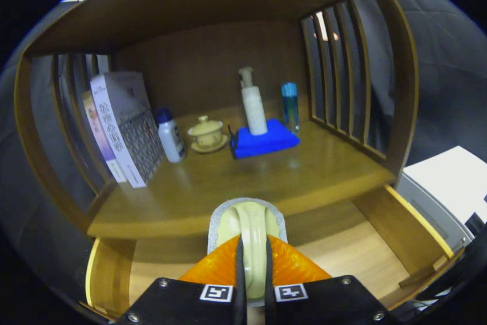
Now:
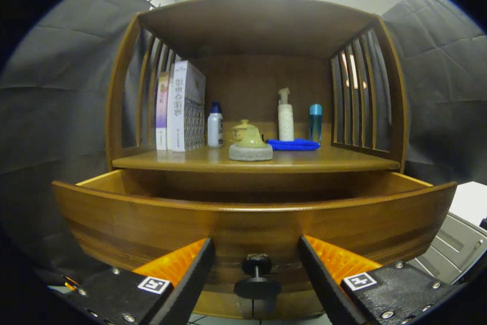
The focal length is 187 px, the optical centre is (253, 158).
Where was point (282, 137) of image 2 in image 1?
[253, 129]
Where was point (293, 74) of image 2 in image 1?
[253, 44]
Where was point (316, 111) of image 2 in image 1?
[289, 92]
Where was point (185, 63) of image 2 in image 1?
[103, 80]
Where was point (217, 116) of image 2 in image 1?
[169, 125]
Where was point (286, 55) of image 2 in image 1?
[240, 20]
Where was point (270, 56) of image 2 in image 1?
[219, 24]
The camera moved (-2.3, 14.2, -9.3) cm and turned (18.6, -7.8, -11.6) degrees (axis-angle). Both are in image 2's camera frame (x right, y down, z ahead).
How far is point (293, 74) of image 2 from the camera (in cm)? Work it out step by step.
Same point in image 1: (253, 44)
Lens distortion: too large to triangulate
Depth ≈ 57.1 cm
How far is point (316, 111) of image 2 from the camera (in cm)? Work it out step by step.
Same point in image 1: (289, 92)
Lens distortion: too large to triangulate
Depth ≈ 49.2 cm
